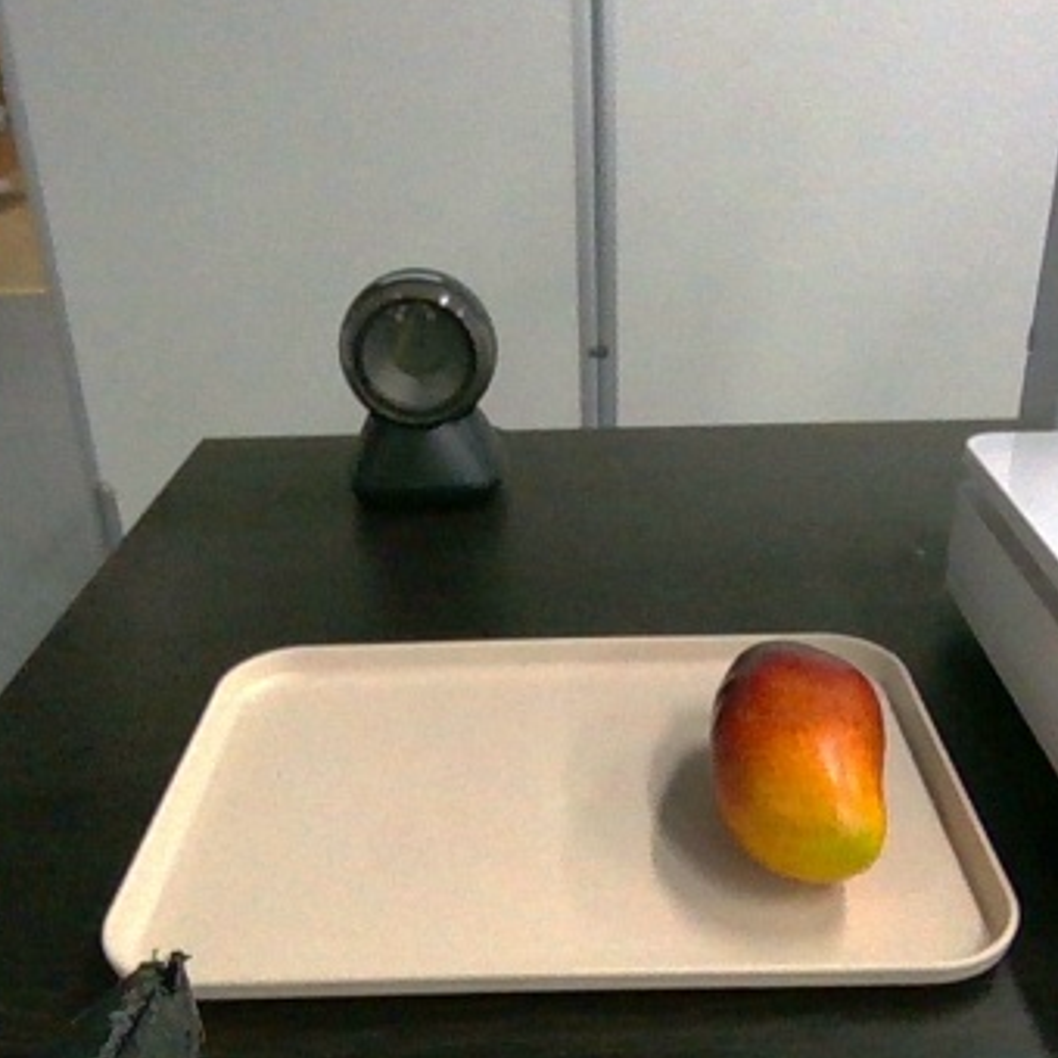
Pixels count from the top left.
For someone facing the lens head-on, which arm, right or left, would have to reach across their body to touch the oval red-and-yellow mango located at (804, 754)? Right.
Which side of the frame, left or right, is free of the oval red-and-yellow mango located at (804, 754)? Left.
